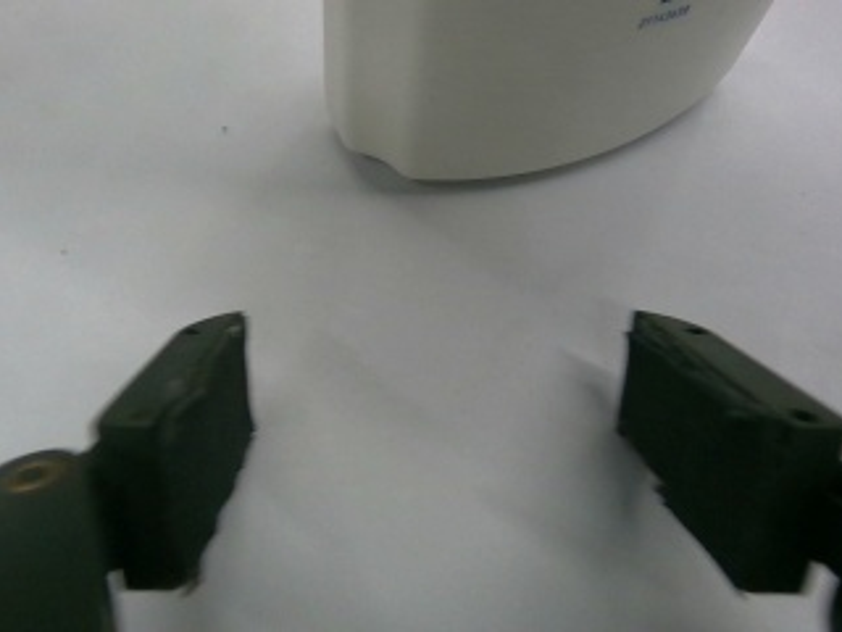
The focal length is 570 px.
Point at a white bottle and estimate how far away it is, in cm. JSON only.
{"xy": [485, 88], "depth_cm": 10.4}
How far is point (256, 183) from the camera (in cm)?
13.2
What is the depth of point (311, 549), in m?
0.10
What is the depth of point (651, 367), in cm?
8.1
